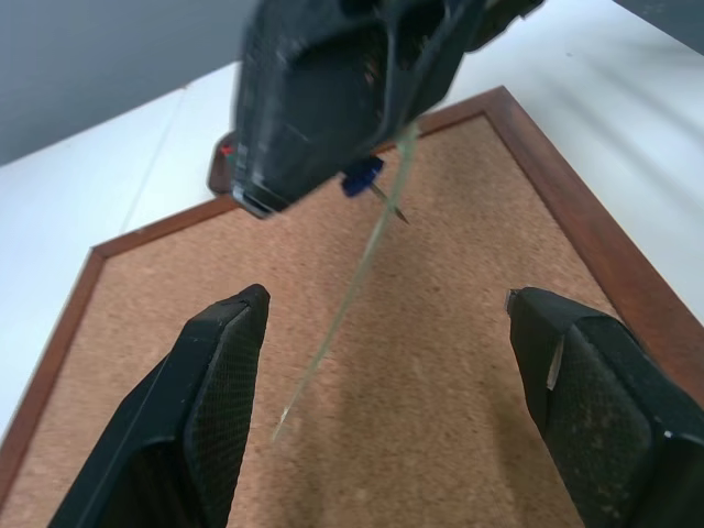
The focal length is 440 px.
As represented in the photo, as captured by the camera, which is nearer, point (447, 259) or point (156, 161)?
point (447, 259)

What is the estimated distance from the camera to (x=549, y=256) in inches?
6.54

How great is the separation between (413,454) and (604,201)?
129 millimetres

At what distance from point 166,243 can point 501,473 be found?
232mm

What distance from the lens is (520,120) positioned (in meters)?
0.220

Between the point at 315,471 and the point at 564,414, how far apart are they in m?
0.097

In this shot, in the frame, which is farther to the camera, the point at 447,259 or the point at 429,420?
the point at 447,259

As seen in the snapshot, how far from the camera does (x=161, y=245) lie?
0.276m

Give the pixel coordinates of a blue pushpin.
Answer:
(361, 175)

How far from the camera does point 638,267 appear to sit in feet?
0.485

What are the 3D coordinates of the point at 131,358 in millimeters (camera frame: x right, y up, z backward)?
(-111, -46, -217)

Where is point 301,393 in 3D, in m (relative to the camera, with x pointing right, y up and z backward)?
(-0.019, -0.049, -0.167)

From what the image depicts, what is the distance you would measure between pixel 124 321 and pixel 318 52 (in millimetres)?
227

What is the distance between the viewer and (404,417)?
0.147m

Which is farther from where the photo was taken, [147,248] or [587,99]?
[147,248]

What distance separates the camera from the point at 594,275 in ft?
0.505

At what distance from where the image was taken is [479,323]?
159mm

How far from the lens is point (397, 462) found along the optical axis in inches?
5.44
